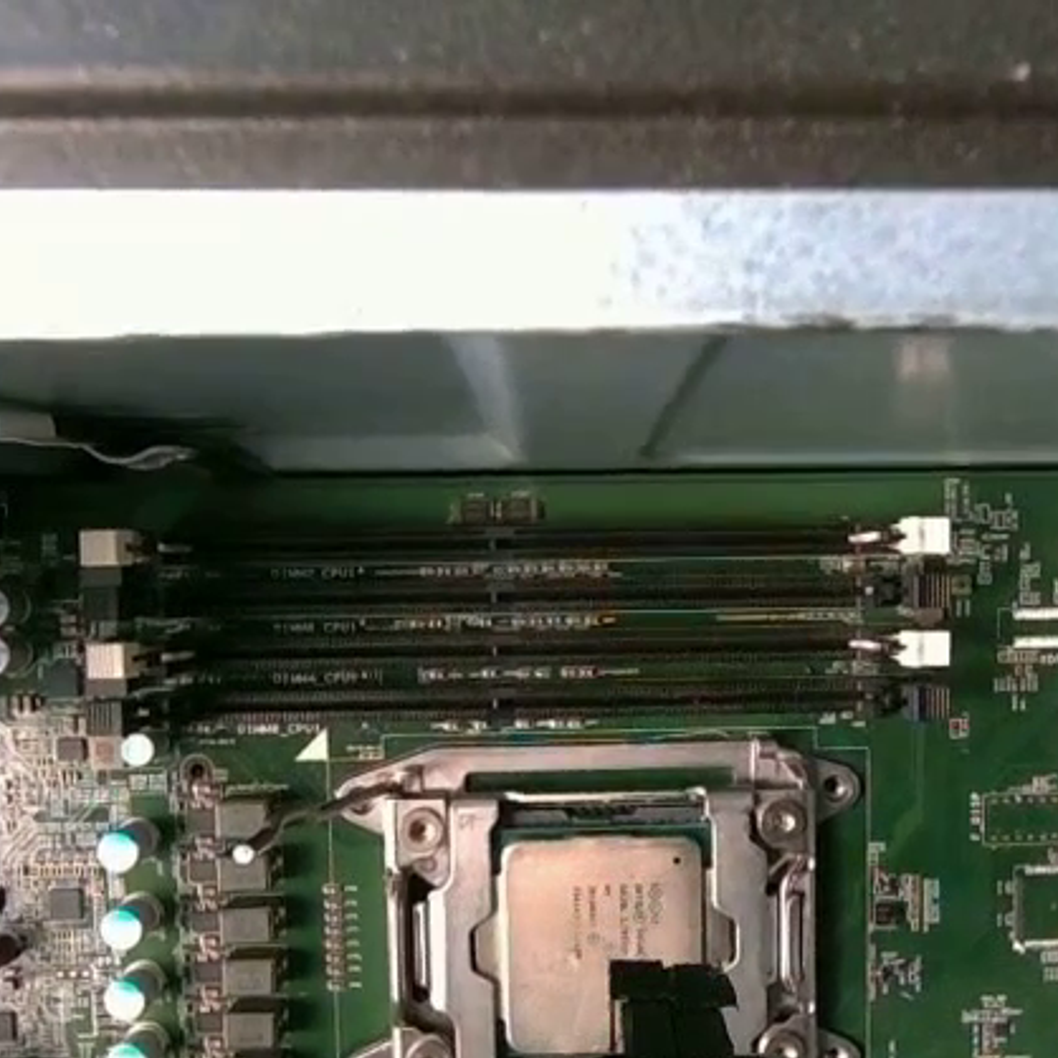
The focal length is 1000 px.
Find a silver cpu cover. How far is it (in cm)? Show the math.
Location: (522, 884)
Edge pixels: (387, 923), (812, 908)
Size in pixels = sqrt((812 - 387)^2 + (923 - 908)^2) = 425 px
Actual size: about 8.3 cm
Depth = focal length * actual size / size in pixels = 1000 * 8.3 / 425 = 19.5 cm
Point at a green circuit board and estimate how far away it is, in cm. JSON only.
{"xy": [1036, 836], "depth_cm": 20.2}
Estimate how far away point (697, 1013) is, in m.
0.136
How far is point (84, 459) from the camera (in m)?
0.180
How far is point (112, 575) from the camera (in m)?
0.178
